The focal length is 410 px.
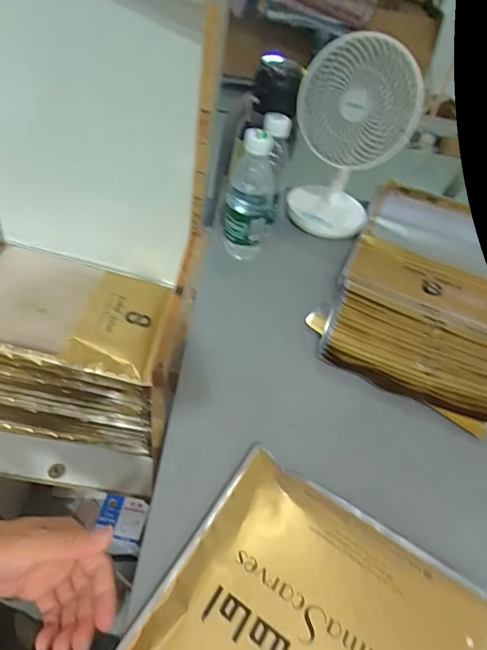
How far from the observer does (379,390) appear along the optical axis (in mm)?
485

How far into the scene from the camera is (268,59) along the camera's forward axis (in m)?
0.58

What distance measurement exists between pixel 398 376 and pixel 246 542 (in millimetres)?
261

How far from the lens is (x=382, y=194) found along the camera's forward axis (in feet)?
2.51

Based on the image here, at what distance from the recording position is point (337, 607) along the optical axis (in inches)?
12.28

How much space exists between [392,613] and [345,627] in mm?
39

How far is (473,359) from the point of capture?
50.1cm

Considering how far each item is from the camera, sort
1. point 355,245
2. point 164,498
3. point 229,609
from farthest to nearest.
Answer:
point 355,245
point 164,498
point 229,609

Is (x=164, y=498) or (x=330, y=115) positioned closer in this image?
(x=164, y=498)

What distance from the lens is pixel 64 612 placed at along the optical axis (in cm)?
34.9

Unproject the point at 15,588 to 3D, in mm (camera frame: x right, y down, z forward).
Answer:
(-190, 220, 344)

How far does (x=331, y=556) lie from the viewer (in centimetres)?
33.5

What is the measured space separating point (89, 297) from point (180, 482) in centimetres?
40.6

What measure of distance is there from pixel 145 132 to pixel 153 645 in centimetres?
86.1

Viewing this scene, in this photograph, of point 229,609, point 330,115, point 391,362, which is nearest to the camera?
point 229,609

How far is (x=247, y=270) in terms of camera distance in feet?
1.98

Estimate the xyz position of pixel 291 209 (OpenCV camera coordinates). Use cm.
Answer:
(8.1, -19.2, 68.8)

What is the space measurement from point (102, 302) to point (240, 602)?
506 mm

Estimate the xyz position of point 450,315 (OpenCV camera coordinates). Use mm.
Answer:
(279, -12, 554)

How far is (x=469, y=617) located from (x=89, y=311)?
601mm

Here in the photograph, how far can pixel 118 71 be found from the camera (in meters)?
0.67

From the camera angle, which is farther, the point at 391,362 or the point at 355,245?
the point at 355,245

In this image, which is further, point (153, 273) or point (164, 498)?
point (153, 273)
